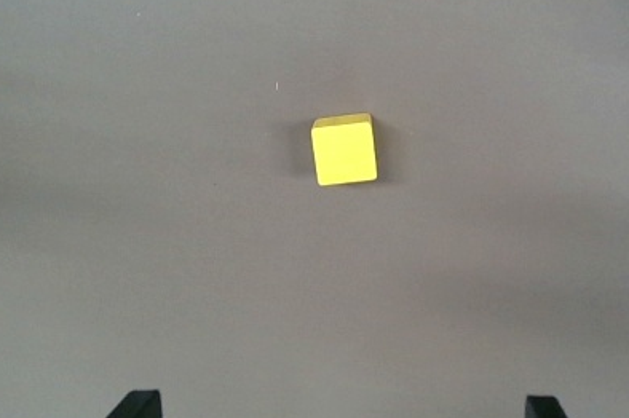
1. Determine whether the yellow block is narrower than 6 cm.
yep
